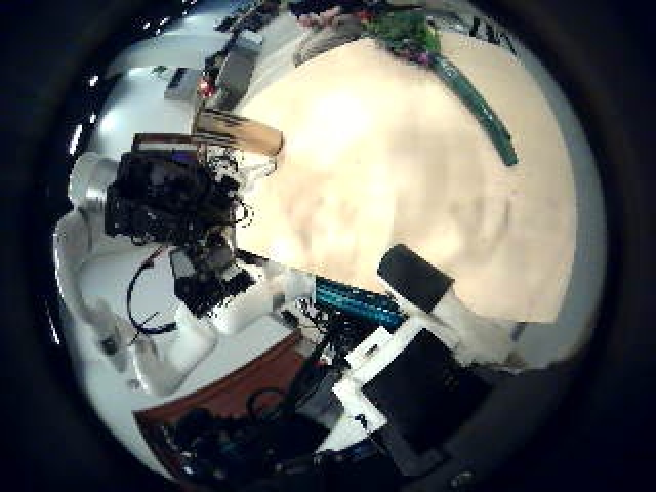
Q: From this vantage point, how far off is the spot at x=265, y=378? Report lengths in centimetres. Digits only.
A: 117.0
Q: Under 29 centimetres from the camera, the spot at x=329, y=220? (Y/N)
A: N.
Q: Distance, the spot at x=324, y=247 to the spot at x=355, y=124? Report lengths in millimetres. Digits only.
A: 326
